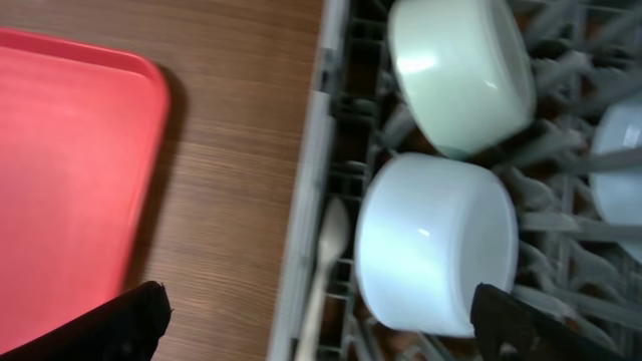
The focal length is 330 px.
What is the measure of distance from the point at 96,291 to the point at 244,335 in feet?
0.448

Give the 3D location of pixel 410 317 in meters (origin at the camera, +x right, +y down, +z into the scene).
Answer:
(0.051, 0.076, 0.178)

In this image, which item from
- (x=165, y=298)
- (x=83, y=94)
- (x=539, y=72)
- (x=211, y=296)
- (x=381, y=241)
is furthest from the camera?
(x=83, y=94)

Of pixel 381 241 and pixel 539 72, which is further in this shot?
pixel 539 72

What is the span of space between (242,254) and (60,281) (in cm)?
16.4

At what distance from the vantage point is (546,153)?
223mm

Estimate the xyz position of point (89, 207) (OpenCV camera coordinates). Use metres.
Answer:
(-0.208, 0.025, 0.294)

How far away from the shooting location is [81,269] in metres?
0.287

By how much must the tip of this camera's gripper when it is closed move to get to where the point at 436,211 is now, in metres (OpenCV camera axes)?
(0.061, -0.019, 0.072)

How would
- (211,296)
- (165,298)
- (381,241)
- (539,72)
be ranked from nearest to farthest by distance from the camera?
(165,298), (381,241), (539,72), (211,296)

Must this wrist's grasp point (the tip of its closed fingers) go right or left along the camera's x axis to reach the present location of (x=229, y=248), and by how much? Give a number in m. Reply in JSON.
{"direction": "left", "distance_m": 0.078}

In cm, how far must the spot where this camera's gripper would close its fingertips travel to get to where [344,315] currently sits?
19.1

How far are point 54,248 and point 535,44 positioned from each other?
1.505 ft

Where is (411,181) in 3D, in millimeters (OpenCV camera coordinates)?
(53, 1, 182)

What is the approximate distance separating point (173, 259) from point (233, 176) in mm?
90

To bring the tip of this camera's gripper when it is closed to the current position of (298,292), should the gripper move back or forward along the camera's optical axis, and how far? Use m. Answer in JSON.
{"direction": "forward", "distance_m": 0.093}

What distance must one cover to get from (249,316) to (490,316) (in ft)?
0.778

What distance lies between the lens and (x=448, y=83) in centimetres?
18.0

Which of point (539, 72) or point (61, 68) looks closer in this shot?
point (539, 72)

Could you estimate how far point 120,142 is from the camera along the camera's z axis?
0.301 m

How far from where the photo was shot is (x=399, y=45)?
190 millimetres

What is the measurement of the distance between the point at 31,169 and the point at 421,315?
35.5cm

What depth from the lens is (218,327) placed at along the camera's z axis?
0.280 metres

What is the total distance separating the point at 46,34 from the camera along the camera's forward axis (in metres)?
0.305

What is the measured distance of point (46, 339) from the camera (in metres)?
0.060

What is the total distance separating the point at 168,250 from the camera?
29.0cm

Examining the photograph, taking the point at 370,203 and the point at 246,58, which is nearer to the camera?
the point at 370,203
